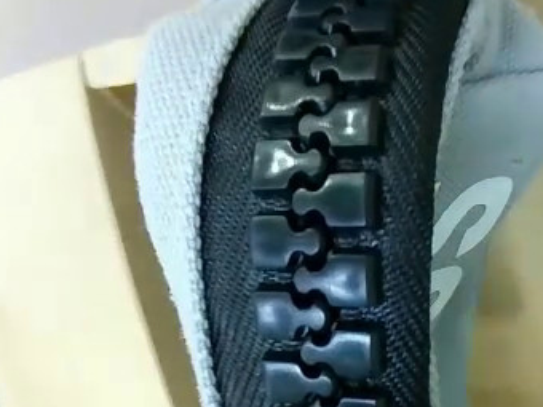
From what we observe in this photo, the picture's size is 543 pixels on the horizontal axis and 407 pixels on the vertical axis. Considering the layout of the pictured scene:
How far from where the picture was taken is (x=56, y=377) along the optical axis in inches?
11.83

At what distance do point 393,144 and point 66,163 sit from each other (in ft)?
0.624

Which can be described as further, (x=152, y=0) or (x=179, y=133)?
(x=152, y=0)

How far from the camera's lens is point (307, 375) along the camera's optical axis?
7.0 centimetres

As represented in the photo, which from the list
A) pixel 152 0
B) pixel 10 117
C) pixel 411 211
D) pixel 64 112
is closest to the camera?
pixel 411 211

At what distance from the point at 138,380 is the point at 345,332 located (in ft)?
0.695

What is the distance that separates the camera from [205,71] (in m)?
0.080

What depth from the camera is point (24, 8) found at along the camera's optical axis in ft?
1.163

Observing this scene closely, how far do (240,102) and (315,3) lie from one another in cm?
1.8

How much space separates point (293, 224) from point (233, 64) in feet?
0.080

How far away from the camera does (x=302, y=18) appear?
0.253 feet

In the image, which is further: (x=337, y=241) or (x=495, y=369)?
(x=495, y=369)

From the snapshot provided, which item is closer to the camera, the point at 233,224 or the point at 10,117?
the point at 233,224

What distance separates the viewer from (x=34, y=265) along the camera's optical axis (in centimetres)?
27.4

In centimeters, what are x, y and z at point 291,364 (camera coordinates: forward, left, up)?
(7.1, -0.2, -2.0)

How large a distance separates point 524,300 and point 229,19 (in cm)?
19.6

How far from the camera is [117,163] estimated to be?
0.228 m

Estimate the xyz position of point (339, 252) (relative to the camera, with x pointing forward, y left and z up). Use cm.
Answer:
(6.8, -0.8, -0.6)

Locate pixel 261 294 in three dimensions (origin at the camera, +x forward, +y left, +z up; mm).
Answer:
(72, 1, -11)

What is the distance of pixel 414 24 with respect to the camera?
0.243 ft

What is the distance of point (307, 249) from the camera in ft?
0.227

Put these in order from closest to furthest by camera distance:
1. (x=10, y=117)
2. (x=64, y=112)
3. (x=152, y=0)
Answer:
(x=64, y=112) → (x=10, y=117) → (x=152, y=0)
